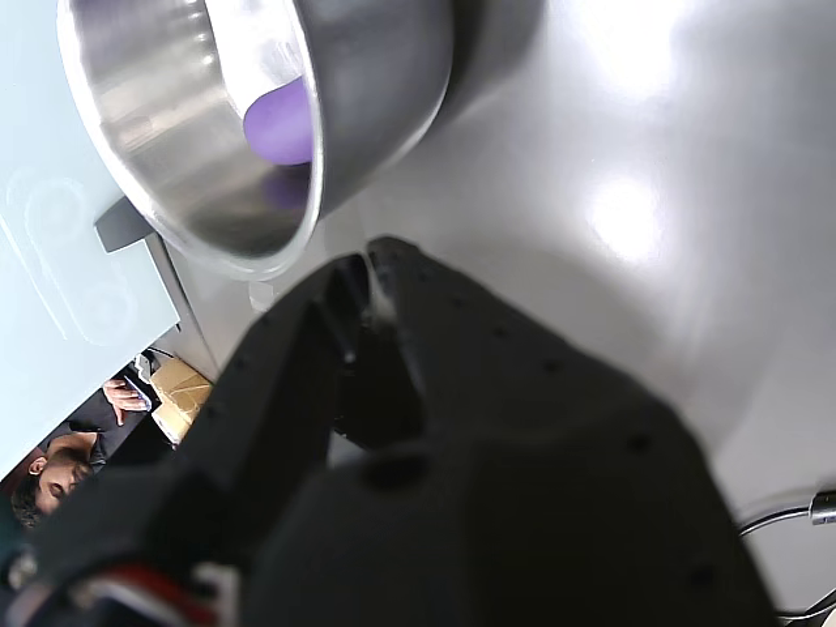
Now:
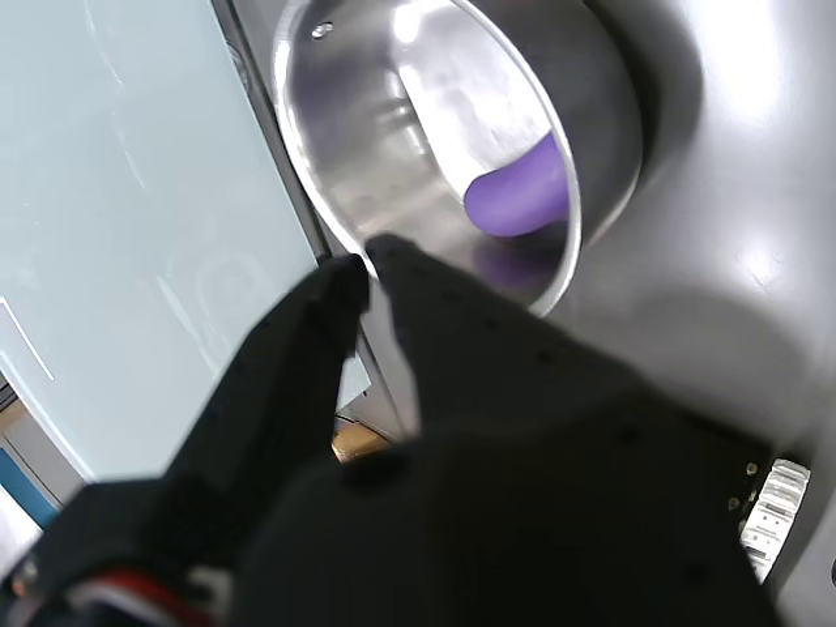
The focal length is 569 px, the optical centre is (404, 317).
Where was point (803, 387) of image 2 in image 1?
[653, 371]
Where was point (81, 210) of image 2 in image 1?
out of view
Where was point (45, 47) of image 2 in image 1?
out of view
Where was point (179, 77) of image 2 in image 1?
out of view
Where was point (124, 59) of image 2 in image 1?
out of view
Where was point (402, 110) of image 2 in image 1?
[196, 14]
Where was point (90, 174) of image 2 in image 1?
out of view
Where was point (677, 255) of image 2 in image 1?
[494, 195]
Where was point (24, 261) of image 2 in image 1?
out of view
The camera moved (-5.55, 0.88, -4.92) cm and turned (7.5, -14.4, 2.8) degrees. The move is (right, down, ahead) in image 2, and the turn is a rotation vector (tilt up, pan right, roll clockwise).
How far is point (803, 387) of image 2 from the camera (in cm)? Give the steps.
Match in image 1: (653, 371)
Lens distortion: too large to triangulate
Depth ≈ 27.2 cm
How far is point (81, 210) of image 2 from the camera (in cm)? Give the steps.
Match in image 1: out of view, so can't triangulate
Depth ≈ 45.0 cm
